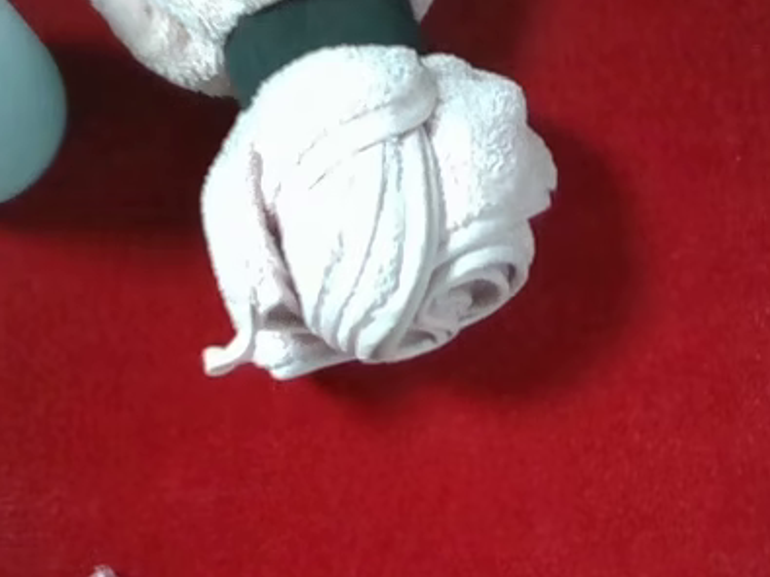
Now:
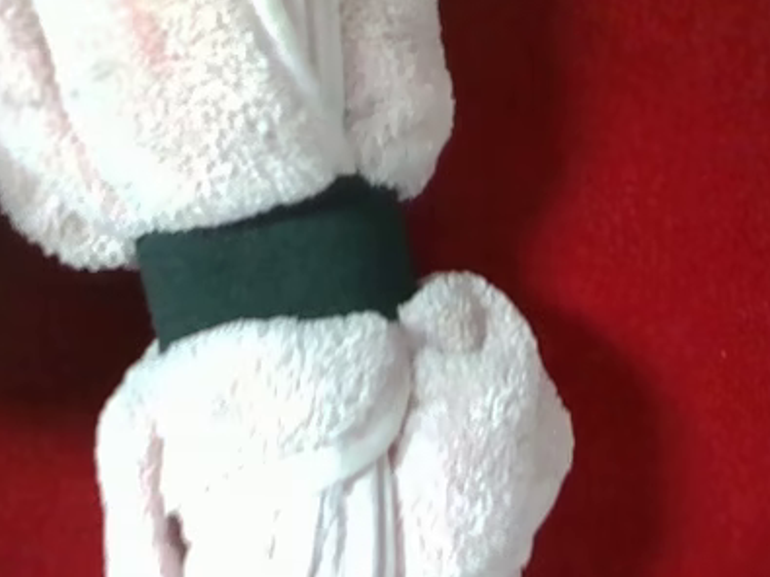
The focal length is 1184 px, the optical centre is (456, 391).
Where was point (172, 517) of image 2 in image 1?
[271, 213]
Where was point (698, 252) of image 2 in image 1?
[632, 66]
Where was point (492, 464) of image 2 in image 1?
[499, 135]
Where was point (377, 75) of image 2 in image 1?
out of view
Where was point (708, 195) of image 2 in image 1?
[633, 25]
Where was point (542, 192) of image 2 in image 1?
[512, 35]
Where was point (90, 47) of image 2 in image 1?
out of view
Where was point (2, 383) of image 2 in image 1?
[114, 215]
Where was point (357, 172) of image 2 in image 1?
out of view
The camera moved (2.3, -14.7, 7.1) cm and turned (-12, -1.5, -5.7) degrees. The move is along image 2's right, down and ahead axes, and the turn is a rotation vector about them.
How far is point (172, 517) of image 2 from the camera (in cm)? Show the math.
In image 1: (271, 213)
Lens distortion: small
With the camera's turn undone = (271, 213) rotated by (12, 1.5, 5.7) degrees = (325, -69)
Disparity in y = -69 − 517 = -586 px
Pixels from centre = -69 − 391 = -460 px
Depth = (focal length × move down − pixels from centre × move ahead) ÷ disparity = (1184 × (-14.7) − (-460) × 7.1) ÷ (-586) = (-17404.8 − (-3266)) ÷ (-586) = -14138.8 ÷ (-586) = 24.1 cm
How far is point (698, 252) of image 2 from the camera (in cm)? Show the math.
In image 1: (632, 66)
Lens distortion: small
With the camera's turn undone = (632, 66) rotated by (12, 1.5, 5.7) degrees = (727, -200)
Disparity in y = -200 − 252 = -452 px
Pixels from centre = -200 − 391 = -591 px
Depth = (focal length × move down − pixels from centre × move ahead) ÷ disparity = (1184 × (-14.7) − (-591) × 7.1) ÷ (-452) = (-17404.8 − (-4196.1)) ÷ (-452) = -13208.7 ÷ (-452) = 29.2 cm
